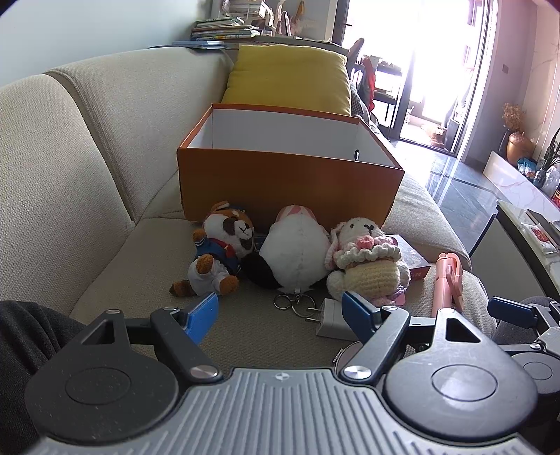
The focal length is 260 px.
Can you tell how far the spot at x=329, y=402 is from the camera? [centimeters] 4.8
Please tell me the depth of the spot at x=169, y=217 as seen from the camera. [centimeters] 36.8
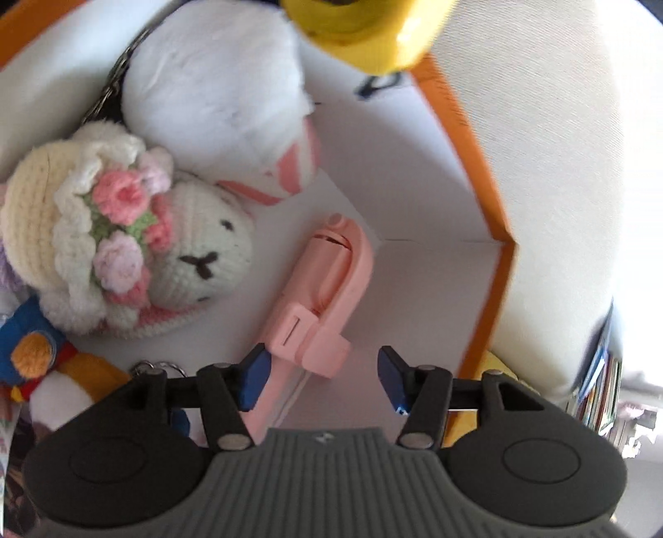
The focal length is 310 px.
Can you tell how far the spot at x=427, y=276 is from the camera? [centimeters] 29.1
Please tell me the depth of the spot at x=432, y=385 as seen from the camera. [centimeters] 8.2
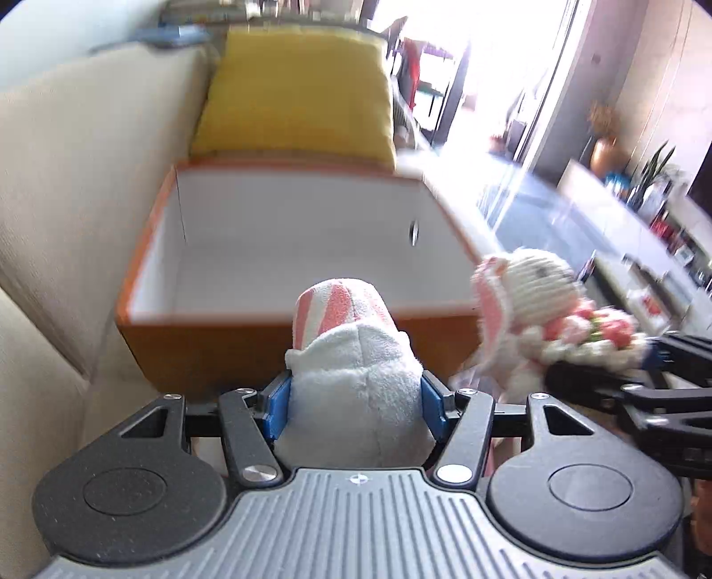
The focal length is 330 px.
Can you tell how far the spot at x=268, y=297 is from the camera? [centimeters] 32.5
Please tell me the depth of the spot at x=133, y=66 as seen from the camera. [centimeters] 31.4
